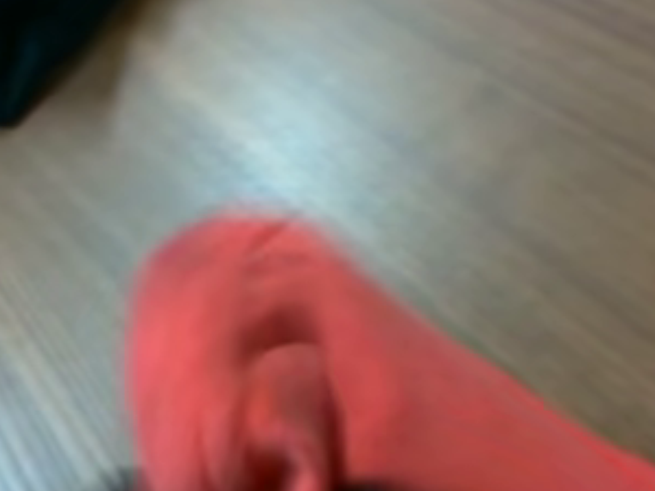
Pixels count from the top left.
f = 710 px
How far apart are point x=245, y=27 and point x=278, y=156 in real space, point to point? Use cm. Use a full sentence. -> The distance of point x=245, y=27 from point x=278, y=156 is about 8.3 cm.
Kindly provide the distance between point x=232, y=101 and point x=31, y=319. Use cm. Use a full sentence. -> A straight line from point x=232, y=101 to point x=31, y=319 would be 14.6 cm long.
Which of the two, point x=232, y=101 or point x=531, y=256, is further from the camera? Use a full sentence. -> Comparing point x=232, y=101 with point x=531, y=256, the object at greater depth is point x=232, y=101.
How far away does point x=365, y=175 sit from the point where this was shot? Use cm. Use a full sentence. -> Point x=365, y=175 is at a depth of 32.1 cm.
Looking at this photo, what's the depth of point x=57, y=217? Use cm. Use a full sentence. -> The camera sees point x=57, y=217 at a depth of 35.0 cm.
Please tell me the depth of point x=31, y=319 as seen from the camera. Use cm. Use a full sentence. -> The distance between the lens and point x=31, y=319 is 33.1 cm.
